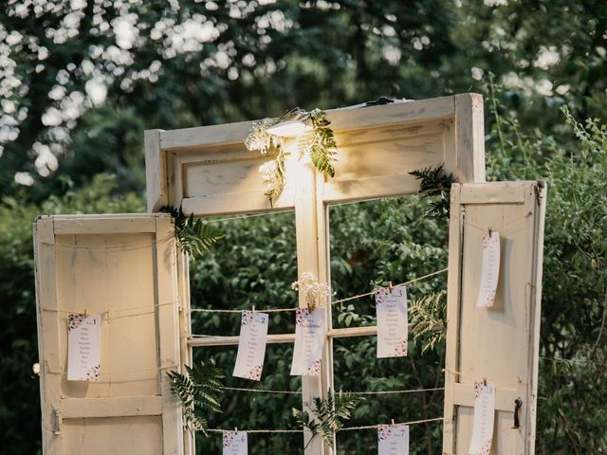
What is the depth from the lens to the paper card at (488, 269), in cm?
509.2
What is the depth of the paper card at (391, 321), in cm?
556.3
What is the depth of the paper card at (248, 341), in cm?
589.5
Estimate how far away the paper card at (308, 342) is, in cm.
571.0
